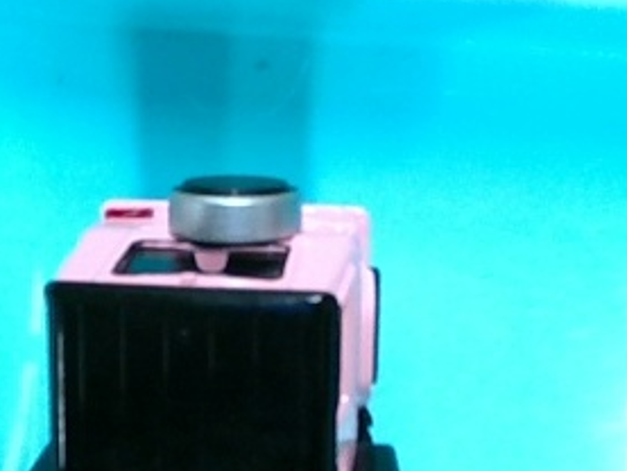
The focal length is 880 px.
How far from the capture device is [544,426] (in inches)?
10.99

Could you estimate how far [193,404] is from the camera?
131 millimetres

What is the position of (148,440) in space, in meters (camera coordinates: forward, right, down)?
(0.132, -0.025, 0.030)

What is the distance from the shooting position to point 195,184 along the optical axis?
153 millimetres

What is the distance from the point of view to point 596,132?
0.26m

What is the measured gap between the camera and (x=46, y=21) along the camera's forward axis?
0.28 metres

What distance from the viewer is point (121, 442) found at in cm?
13.3

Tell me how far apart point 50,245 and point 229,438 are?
0.598 feet

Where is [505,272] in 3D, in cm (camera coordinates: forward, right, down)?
(27.2, 5.9, 1.1)

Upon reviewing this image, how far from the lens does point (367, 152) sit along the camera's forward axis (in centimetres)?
27.1

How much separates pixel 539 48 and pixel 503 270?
6.8cm

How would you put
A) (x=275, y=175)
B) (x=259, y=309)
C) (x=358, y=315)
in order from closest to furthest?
(x=259, y=309) → (x=358, y=315) → (x=275, y=175)

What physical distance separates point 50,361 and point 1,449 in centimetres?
19.9

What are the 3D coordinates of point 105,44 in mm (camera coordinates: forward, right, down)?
(278, -68, -62)

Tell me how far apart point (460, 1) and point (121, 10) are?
0.10 metres

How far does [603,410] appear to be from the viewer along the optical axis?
10.84 inches

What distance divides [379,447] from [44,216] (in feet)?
0.58

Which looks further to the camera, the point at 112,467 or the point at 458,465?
the point at 458,465

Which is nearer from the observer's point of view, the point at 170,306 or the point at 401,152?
the point at 170,306

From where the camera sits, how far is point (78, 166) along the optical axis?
288mm

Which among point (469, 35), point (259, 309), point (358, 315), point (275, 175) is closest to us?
point (259, 309)

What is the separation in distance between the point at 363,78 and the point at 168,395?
6.22 inches

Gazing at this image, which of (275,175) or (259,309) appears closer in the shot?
(259,309)
